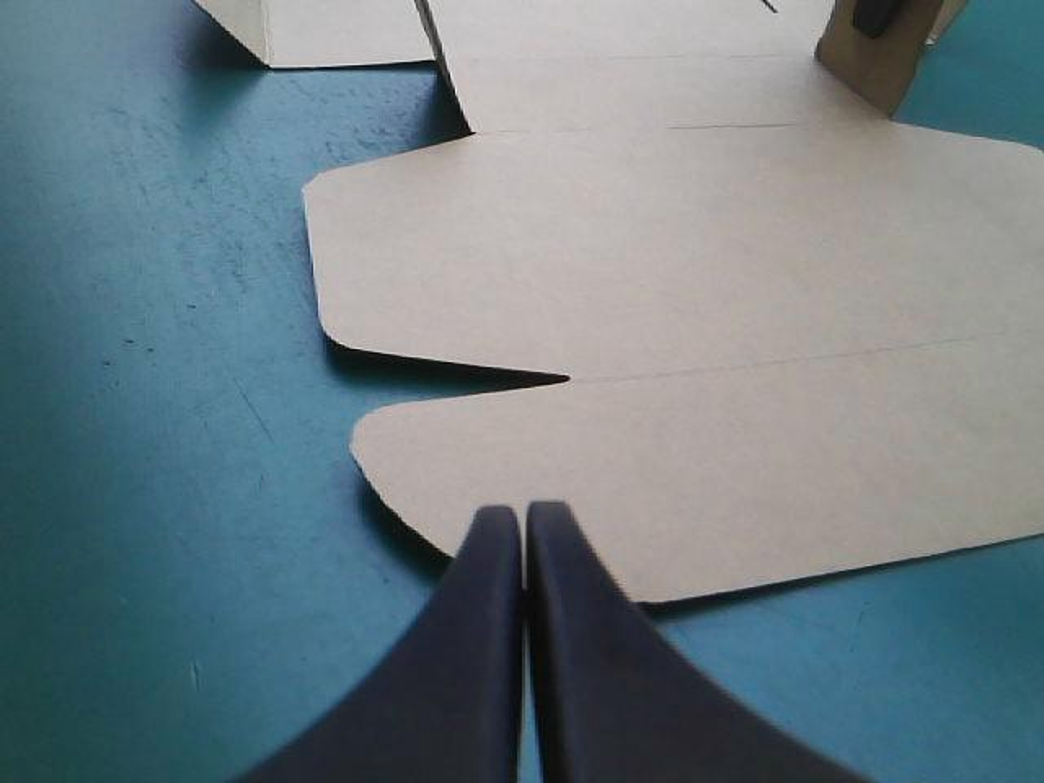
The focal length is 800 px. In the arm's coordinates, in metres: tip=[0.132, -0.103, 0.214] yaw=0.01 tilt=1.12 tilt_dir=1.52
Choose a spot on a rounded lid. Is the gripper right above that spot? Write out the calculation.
Rounded lid: pixel (685, 491)
Where the gripper would land: below the picture
Gap right in the picture ~ 0.086 m
Gap up in the picture ~ 0.117 m
Picture right, in the arm's axes = (cos(yaw), sin(yaw)) = (cos(0.01), sin(0.01)) = (1.000, 0.010)
Picture up, in the arm's axes = (-sin(yaw), cos(yaw)) = (-0.010, 1.000)
Move = gap right * picture right + gap up * picture up = 0.086 * (1.000, 0.010) + 0.117 * (-0.010, 1.000) = (0.085, 0.118) m
Goal = tip + move = (0.132, -0.103) + (0.085, 0.118) = (0.217, 0.015) m
Distance to move = sqrt(0.085**2 + 0.118**2) = 0.145 m
Lined up (within 0.02 m)? 0.145 >= 0.02, so no
